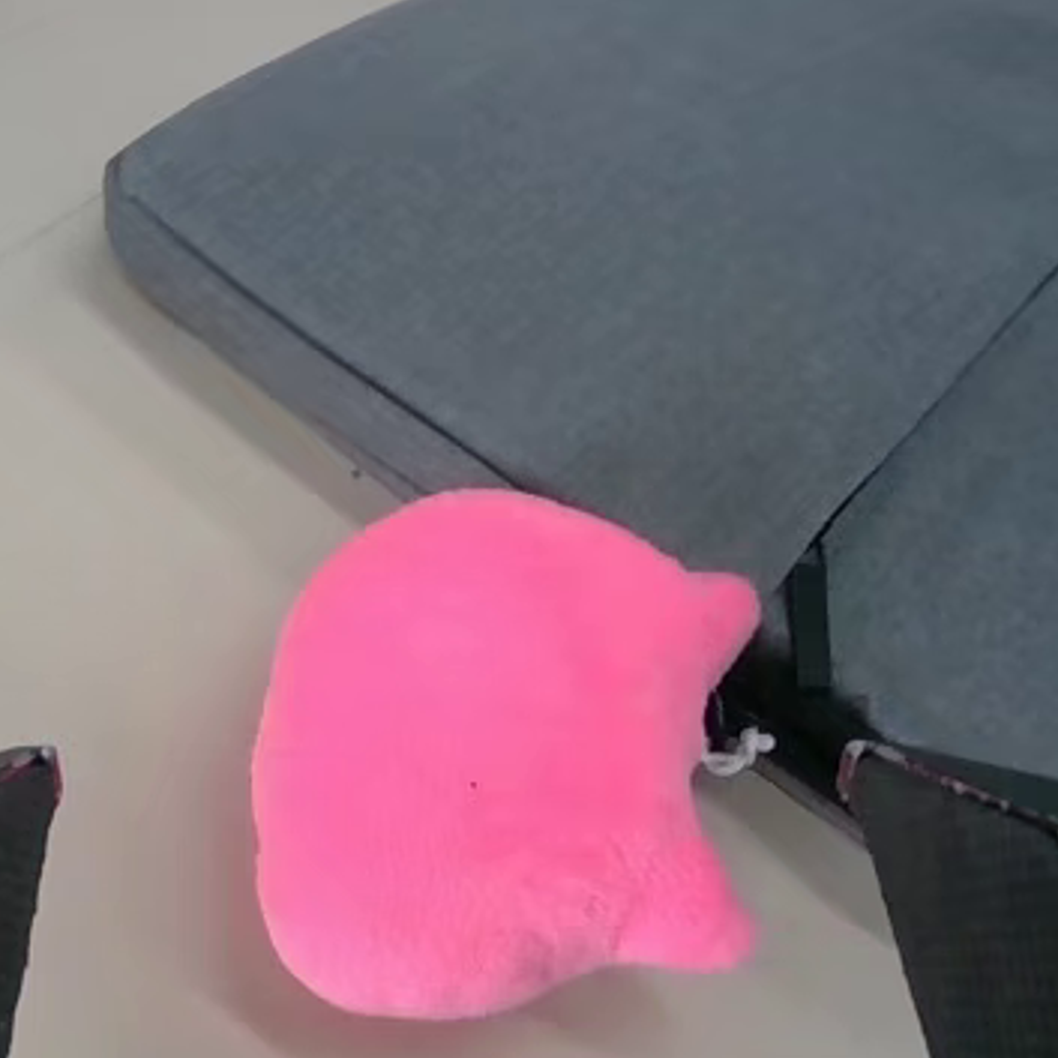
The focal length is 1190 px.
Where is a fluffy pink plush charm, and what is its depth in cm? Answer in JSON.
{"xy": [496, 672], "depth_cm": 20.7}
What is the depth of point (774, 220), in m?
0.294
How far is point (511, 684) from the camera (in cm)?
20.6
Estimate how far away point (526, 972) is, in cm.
18.0
